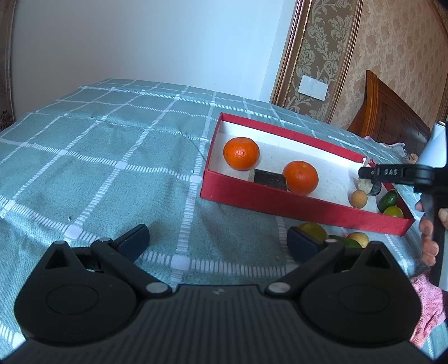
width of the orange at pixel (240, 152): 4.5 cm
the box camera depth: 35.4 cm
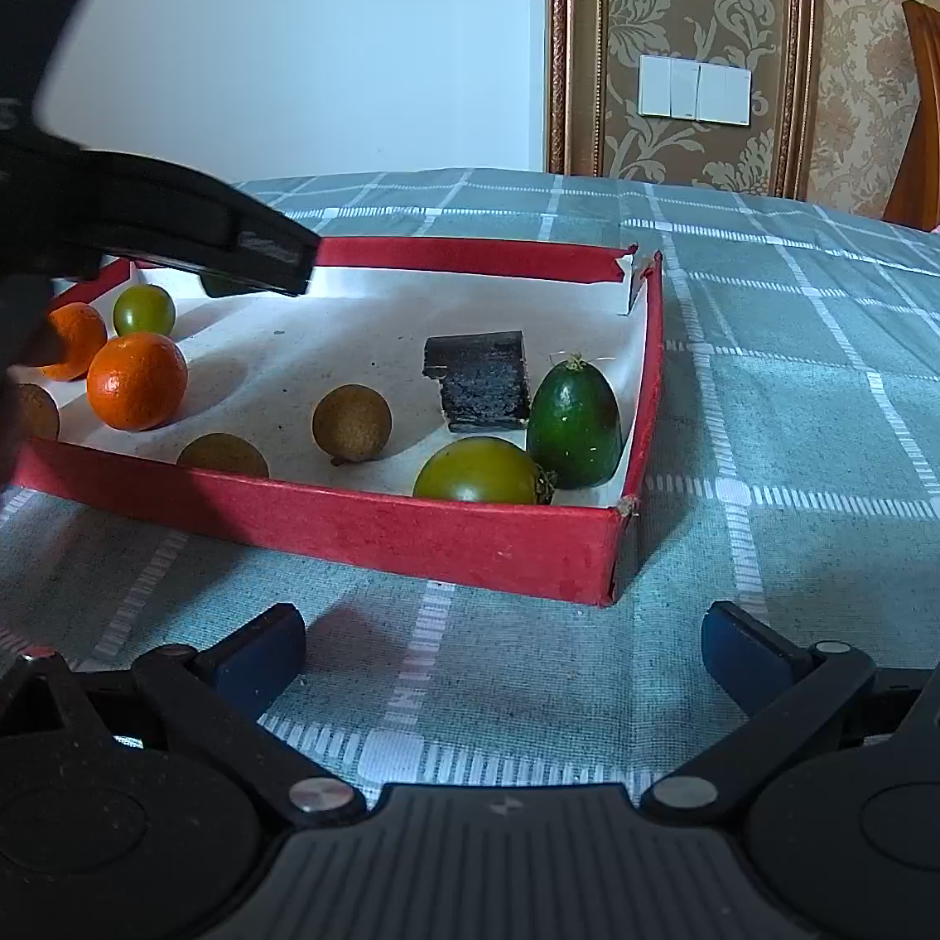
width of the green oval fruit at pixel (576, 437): 2.9 cm
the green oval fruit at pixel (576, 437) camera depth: 18.7 cm
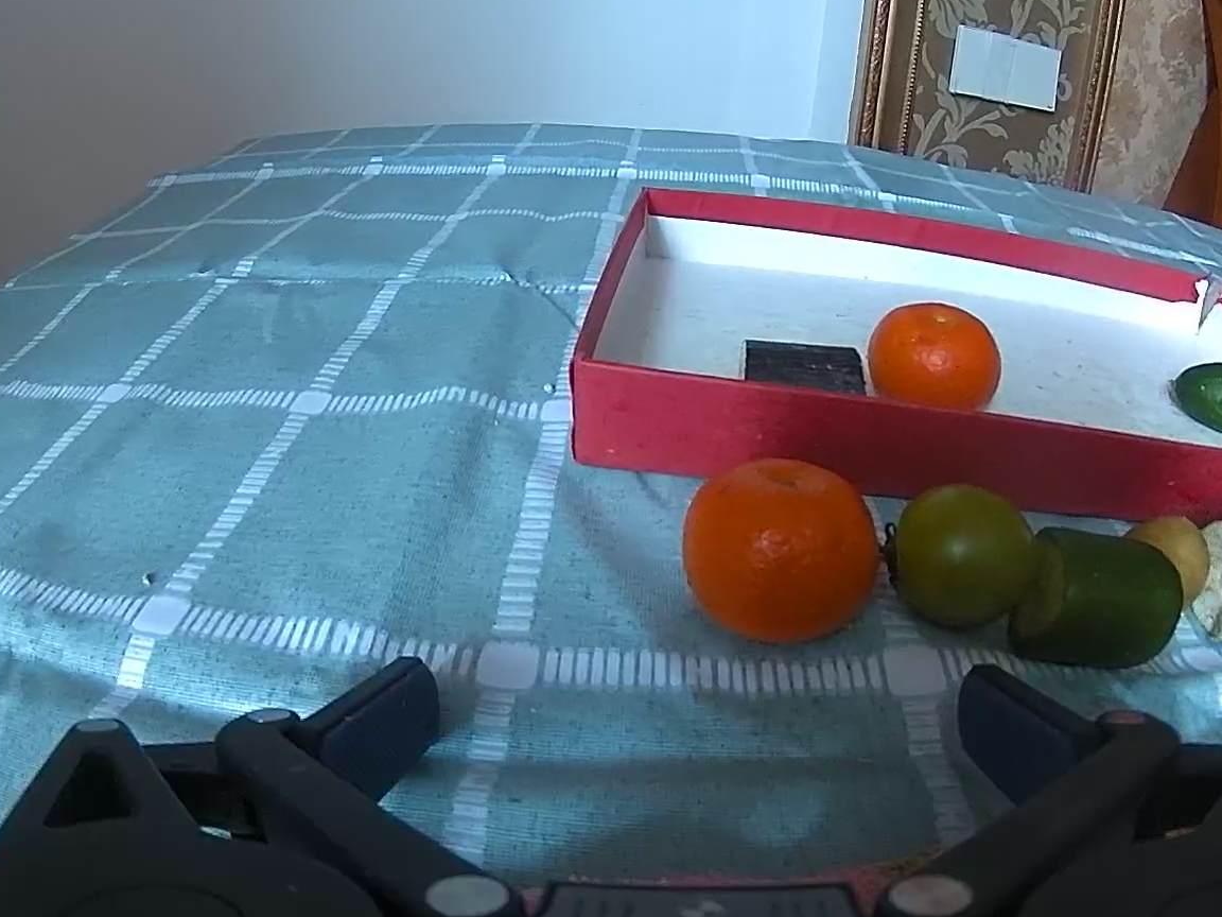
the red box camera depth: 20.6 cm
